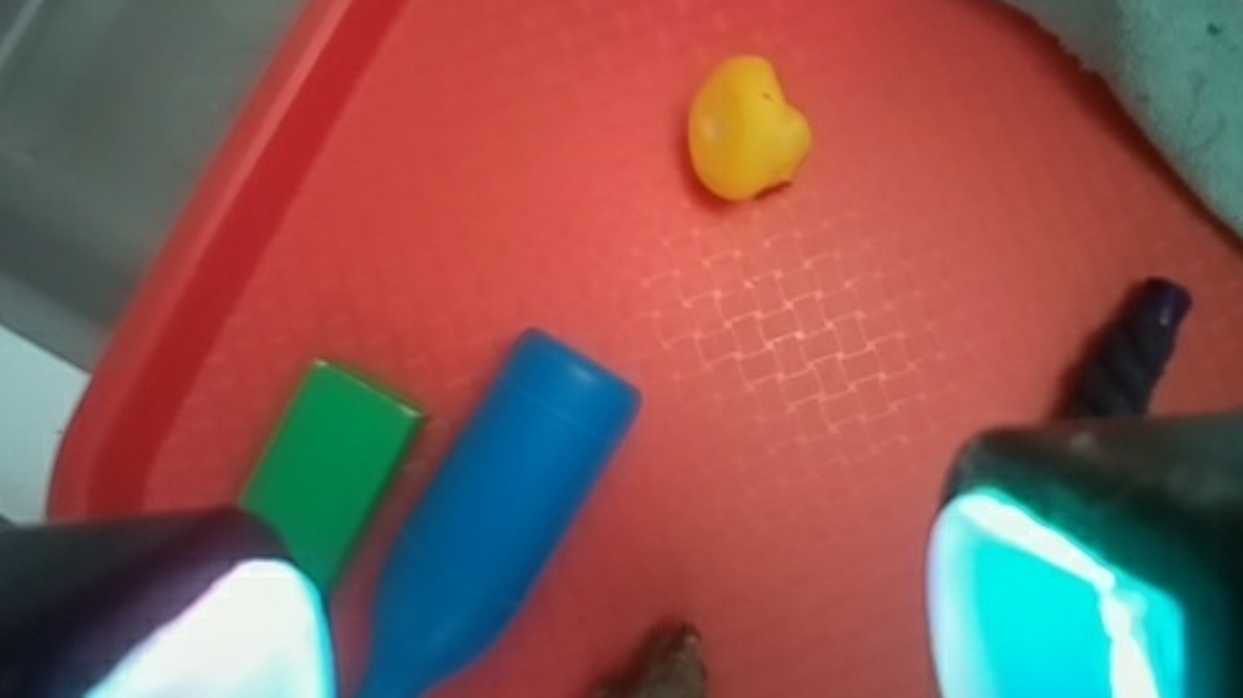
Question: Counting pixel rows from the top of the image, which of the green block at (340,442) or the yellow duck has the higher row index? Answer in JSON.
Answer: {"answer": "the green block"}

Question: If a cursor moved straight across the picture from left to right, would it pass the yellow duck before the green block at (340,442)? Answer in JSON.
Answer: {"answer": "no"}

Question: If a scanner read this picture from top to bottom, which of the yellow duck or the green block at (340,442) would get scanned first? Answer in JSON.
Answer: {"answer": "the yellow duck"}

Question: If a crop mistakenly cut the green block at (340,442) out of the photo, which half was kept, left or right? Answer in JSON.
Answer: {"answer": "right"}

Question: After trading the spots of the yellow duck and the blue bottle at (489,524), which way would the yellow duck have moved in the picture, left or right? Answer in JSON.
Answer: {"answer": "left"}

